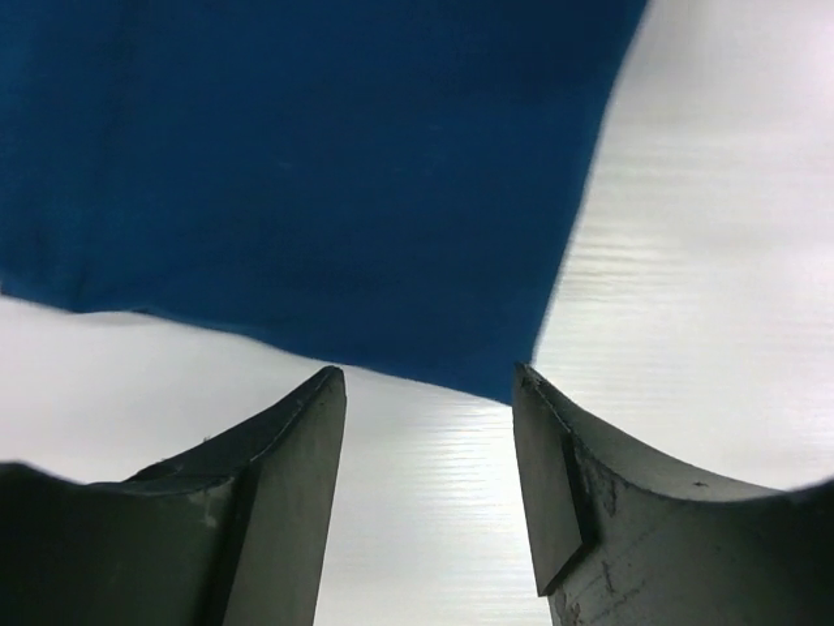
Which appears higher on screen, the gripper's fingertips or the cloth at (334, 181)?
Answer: The cloth at (334, 181) is higher in the photo.
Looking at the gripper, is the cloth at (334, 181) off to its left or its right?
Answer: Left, that's it.
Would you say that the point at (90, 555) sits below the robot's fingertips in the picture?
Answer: Yep.
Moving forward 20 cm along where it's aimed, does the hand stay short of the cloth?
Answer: Nope.
